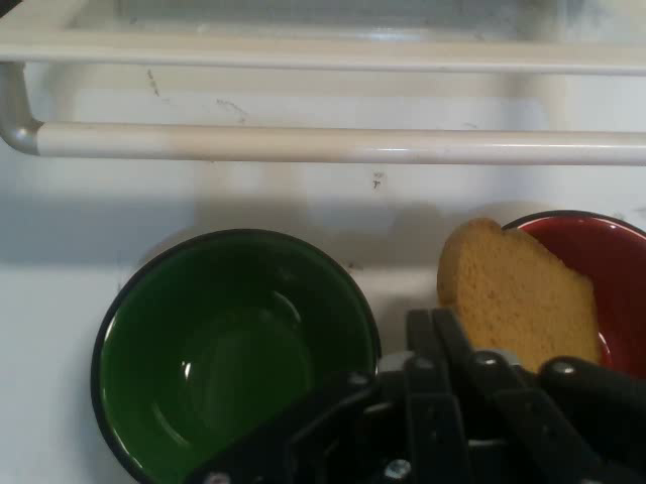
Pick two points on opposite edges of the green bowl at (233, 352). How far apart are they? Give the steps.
Physical size ~ 15.6 cm
Opposite edges: (95, 413), (342, 268)
Size in pixels = sqrt((342 - 95)**2 + (413 - 268)**2) = 286 px
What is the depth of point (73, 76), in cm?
48.4
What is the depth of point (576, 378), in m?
0.131
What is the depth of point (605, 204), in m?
0.451
